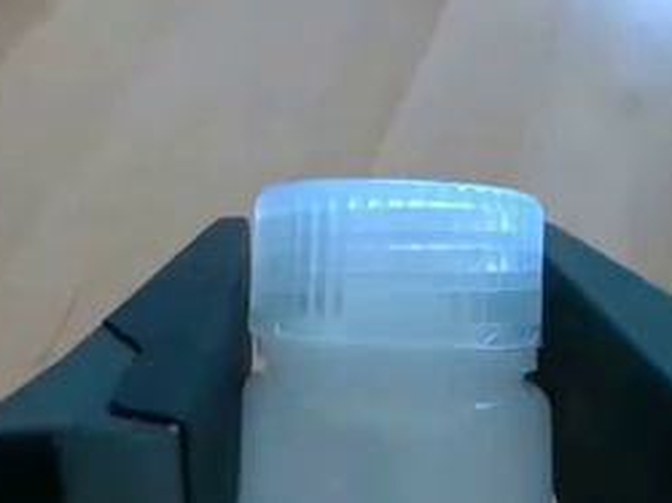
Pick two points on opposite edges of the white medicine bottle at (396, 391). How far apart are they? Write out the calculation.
Actual span ≈ 3.0 cm
Opposite edges: (248, 391), (538, 391)
Apparent span = 538 − 248 = 290 px
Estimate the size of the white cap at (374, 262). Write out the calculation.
Actual span ≈ 3.0 cm
Opposite edges: (255, 258), (542, 268)
Apparent span = √((542 − 255)² + (268 − 258)²) = 287 px
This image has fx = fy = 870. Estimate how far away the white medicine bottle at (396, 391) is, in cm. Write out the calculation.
Distance from the camera = focal length × actual span / apparent span = 870 × 3.0 / 290 = 9.0 cm
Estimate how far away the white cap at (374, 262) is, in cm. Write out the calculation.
Distance from the camera = focal length × actual span / apparent span = 870 × 3.0 / 287 = 9.1 cm
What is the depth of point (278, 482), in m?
0.085
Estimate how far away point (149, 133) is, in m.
0.313
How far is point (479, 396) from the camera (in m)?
0.084
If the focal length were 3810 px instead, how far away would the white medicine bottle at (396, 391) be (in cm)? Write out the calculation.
Distance from the camera = focal length × actual span / apparent span = 3810 × 3.0 / 290 = 39.4 cm
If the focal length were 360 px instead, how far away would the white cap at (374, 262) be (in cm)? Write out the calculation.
Distance from the camera = focal length × actual span / apparent span = 360 × 3.0 / 287 = 3.8 cm
